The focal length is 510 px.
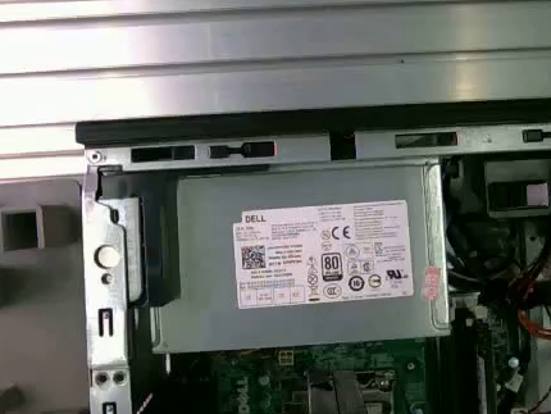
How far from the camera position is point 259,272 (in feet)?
0.732

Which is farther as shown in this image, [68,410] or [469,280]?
[68,410]

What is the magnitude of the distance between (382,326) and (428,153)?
78mm

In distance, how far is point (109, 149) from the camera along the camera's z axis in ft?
0.706

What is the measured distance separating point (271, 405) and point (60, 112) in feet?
0.870

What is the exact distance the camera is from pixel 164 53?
1.262 ft

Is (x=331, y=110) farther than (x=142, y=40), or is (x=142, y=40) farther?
(x=142, y=40)

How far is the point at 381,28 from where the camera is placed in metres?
0.380

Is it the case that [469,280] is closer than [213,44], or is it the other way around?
[469,280]

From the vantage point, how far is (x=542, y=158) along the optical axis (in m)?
0.221

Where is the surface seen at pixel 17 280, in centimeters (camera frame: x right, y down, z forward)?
(-18.9, 5.3, 38.2)

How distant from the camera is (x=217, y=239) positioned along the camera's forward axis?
0.223m

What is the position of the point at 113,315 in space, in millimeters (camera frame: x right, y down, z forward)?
(-66, 44, 210)

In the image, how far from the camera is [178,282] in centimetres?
22.4

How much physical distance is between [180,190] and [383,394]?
8.87 inches

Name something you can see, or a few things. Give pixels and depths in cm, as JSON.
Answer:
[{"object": "power supply", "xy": [303, 255], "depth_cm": 22.3}]

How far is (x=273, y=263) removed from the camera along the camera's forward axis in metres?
0.223

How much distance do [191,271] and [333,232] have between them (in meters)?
0.064
